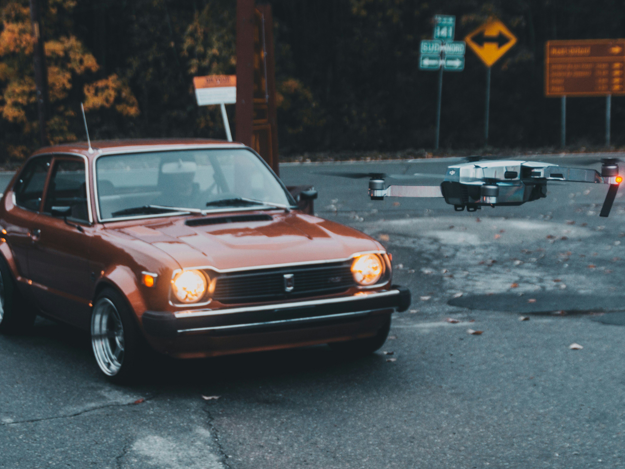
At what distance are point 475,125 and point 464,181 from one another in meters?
34.5

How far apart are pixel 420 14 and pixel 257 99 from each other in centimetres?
2806

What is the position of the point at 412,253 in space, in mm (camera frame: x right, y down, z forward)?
(1275, 242, 11038)

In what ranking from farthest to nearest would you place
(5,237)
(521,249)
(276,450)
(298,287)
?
(521,249), (5,237), (298,287), (276,450)

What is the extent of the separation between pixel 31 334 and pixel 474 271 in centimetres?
493

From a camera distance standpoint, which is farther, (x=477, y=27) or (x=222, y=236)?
(x=477, y=27)

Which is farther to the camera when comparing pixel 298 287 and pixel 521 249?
pixel 521 249

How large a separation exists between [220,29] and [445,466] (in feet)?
95.5

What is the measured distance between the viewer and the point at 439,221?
13785 millimetres

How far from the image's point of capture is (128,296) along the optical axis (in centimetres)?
542

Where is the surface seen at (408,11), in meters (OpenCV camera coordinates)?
(4.04, -9.38, 36.26)

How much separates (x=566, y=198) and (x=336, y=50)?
857 inches

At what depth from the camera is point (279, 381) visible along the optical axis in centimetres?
576

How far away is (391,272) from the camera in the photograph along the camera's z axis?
19.0 feet

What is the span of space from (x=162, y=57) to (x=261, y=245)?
30.5 meters

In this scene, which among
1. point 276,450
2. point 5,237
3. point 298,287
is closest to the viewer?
point 276,450

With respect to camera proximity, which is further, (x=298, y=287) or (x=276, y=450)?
(x=298, y=287)

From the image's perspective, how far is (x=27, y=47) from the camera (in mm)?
30692

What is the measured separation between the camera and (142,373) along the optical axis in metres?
5.55

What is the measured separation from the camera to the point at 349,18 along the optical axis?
119ft

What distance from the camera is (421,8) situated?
117ft

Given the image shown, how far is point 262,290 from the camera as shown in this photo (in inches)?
212

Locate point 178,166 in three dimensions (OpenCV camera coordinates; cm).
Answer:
(-98, -50, 635)
